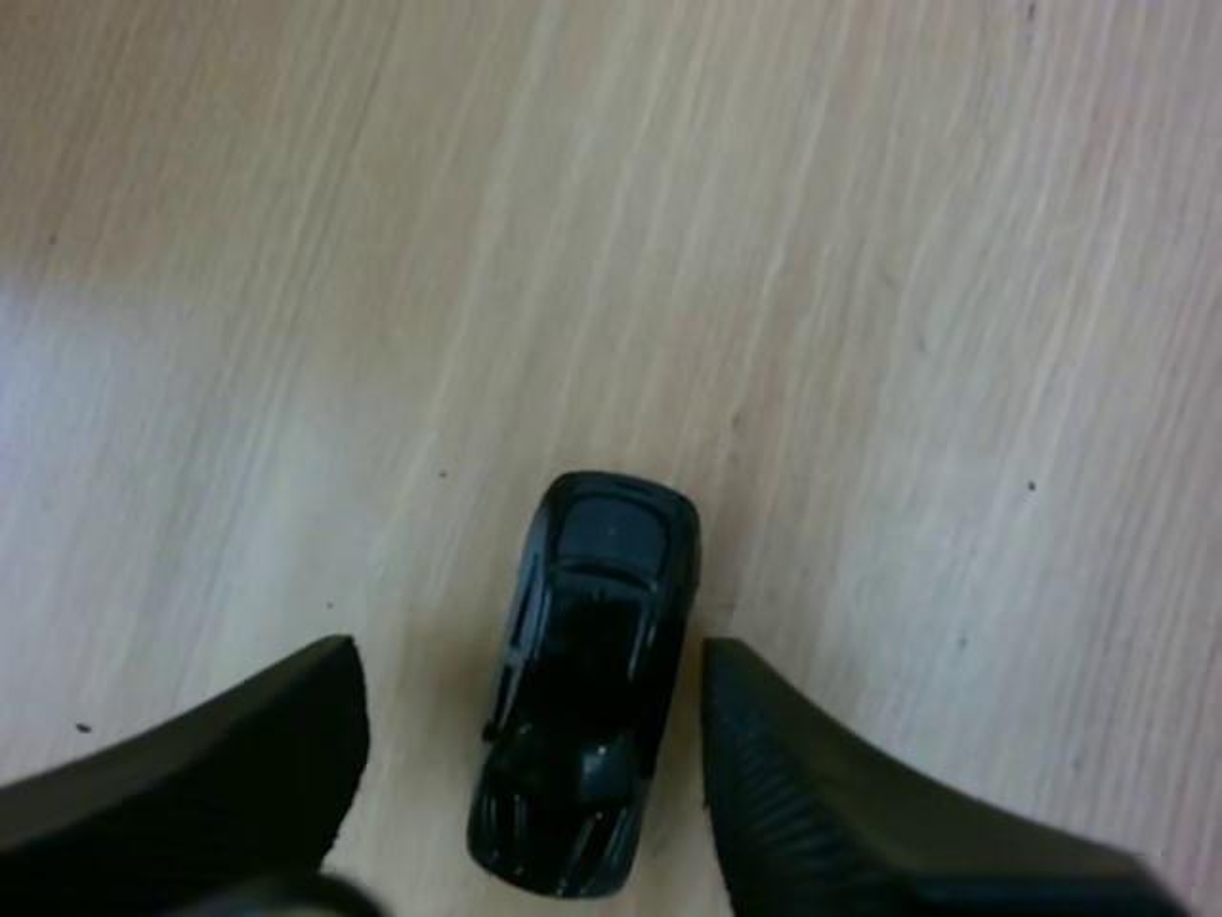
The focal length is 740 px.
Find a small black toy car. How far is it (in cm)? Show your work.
Location: (589, 677)
Edges: (502, 666), (669, 705)
Span in the image = sqrt((669 - 502)^2 + (705 - 666)^2) = 171 px
Real span ≈ 2.7 cm
Depth = focal length * real span / span in the image = 740 * 2.7 / 171 = 11.7 cm
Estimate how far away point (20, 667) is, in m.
0.14
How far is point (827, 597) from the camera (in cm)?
13.2
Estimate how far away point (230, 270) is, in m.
0.14
